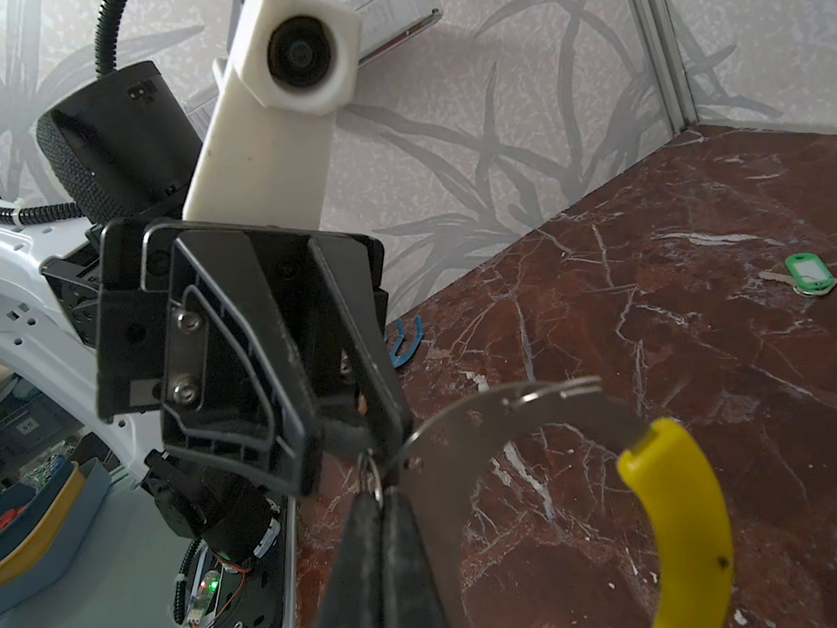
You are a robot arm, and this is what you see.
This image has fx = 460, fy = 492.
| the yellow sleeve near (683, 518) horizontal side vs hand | right |
